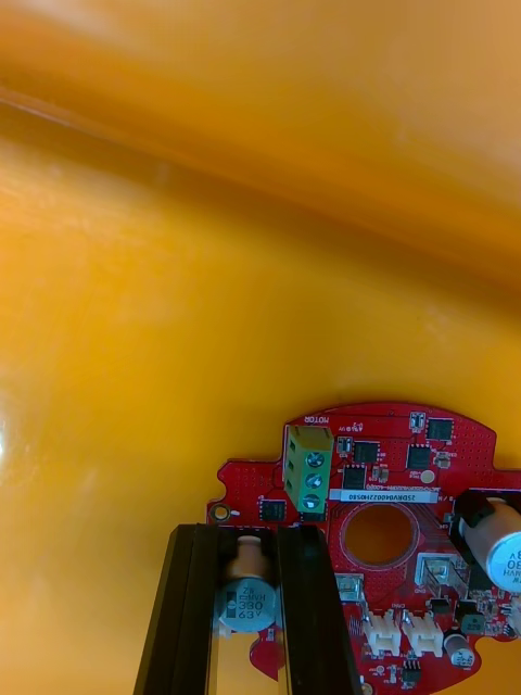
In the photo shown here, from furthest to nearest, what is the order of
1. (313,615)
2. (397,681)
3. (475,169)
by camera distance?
(397,681) > (475,169) > (313,615)

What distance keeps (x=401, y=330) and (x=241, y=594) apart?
7.3cm

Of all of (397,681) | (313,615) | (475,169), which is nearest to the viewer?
(313,615)

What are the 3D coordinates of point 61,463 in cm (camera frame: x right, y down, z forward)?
(-5.0, 3.4, 11.3)

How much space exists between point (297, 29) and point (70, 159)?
5.5cm

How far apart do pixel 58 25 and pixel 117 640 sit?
0.170 m

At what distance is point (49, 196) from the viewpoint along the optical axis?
3.59 inches

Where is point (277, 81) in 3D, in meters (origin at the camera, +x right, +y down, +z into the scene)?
(0.006, -0.055, 0.092)

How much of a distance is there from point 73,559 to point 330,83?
14.3 cm

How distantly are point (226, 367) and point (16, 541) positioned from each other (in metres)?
0.080

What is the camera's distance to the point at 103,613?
0.133 m

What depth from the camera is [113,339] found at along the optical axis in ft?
0.337

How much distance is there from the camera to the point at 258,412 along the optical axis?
11.3 centimetres

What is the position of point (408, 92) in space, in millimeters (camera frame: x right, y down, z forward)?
(35, -54, 94)

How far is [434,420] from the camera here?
113mm

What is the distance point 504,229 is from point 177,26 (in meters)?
0.089

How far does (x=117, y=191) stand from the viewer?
9.2cm

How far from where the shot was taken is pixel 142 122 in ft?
0.300

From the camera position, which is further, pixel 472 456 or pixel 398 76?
pixel 472 456

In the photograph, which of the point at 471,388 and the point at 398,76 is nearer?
the point at 398,76

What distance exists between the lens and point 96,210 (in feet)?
0.305

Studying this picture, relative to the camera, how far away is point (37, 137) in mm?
88

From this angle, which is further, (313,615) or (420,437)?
(420,437)
